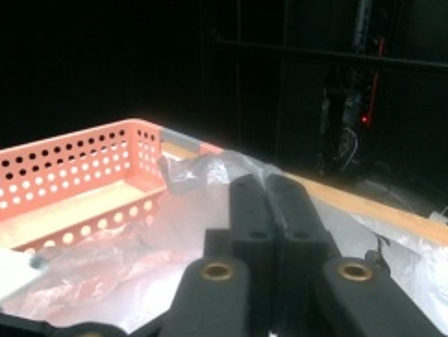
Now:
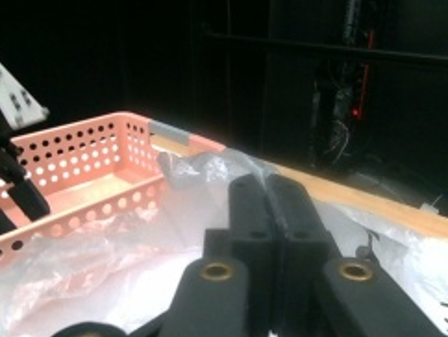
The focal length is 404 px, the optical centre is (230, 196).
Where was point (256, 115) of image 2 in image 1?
[265, 122]
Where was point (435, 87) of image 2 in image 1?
[446, 95]
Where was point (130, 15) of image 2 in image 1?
[141, 22]
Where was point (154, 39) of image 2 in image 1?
[164, 46]
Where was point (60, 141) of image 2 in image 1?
[71, 148]
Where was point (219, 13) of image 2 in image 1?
[229, 21]
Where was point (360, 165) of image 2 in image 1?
[369, 173]
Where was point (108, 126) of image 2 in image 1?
[119, 133]
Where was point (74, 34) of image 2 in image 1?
[86, 40]
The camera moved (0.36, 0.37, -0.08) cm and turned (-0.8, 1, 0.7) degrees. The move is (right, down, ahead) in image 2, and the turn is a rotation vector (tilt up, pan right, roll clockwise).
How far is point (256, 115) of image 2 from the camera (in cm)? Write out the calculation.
In image 1: (265, 122)
Lens distortion: small
With the camera's turn undone = (265, 122) rotated by (0.8, -1, -0.7) degrees = (257, 116)
Parallax in x = 257 − 256 = 1 px, too small to triangulate
Depth ≈ 153.9 cm
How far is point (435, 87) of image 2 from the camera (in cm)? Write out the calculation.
In image 1: (446, 95)
Lens distortion: small
With the camera's turn undone = (446, 95) rotated by (0.8, -1, -0.7) degrees = (437, 87)
Parallax in x = 437 − 435 = 2 px, too small to triangulate
Depth ≈ 172.1 cm
